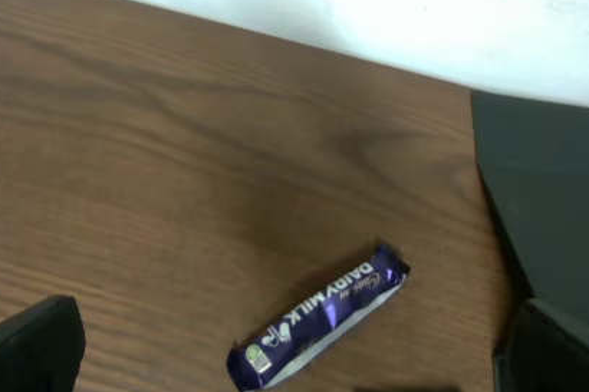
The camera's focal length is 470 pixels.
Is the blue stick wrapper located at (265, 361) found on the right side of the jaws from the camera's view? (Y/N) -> N
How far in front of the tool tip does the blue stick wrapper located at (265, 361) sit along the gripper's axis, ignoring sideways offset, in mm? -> Approximately 144 mm
